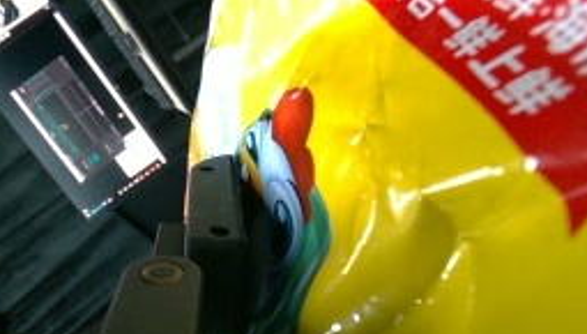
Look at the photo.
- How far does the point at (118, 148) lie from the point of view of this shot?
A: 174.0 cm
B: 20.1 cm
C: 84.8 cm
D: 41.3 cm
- A
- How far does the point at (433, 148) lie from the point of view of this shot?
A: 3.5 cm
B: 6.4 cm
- B
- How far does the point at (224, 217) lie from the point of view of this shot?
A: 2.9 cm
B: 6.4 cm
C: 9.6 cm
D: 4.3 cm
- C
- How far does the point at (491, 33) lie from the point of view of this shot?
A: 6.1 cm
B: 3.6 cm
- A
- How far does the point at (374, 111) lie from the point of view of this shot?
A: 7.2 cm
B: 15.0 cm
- A
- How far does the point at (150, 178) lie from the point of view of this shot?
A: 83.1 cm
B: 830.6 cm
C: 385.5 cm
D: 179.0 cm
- D
